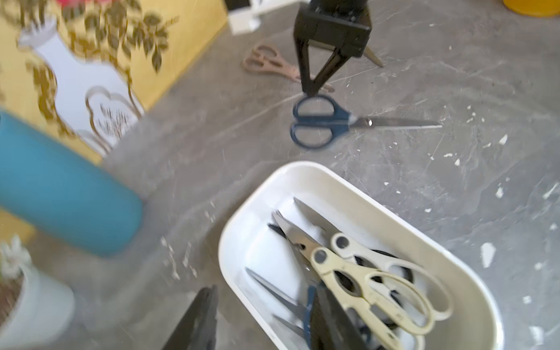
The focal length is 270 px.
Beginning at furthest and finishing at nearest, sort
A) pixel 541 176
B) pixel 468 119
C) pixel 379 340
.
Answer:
pixel 468 119 > pixel 541 176 > pixel 379 340

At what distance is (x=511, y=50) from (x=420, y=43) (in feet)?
0.433

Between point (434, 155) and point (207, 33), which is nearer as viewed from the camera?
point (434, 155)

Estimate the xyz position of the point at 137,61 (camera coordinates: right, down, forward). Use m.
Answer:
(-0.283, -0.210, 0.495)

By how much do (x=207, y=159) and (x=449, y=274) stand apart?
34.4cm

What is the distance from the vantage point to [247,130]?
45.7cm

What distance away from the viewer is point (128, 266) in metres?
0.375

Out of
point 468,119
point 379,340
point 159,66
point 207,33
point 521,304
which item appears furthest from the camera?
point 207,33

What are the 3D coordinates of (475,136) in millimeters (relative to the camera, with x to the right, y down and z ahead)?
(266, -52, 390)

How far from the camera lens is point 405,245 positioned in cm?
30.2

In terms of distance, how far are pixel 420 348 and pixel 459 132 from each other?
271 mm

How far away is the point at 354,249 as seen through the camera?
0.326 meters

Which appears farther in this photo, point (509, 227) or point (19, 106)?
point (19, 106)

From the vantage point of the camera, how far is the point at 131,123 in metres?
0.519

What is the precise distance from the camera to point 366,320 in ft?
0.914

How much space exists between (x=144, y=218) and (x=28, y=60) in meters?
0.271

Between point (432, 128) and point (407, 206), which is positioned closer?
point (407, 206)

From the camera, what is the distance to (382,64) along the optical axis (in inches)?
18.79

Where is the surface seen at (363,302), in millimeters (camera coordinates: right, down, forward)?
(80, 116, 285)

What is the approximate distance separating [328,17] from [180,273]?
0.331 meters

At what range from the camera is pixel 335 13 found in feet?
0.656

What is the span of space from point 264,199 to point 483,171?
280 millimetres

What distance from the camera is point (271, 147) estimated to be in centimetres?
43.3
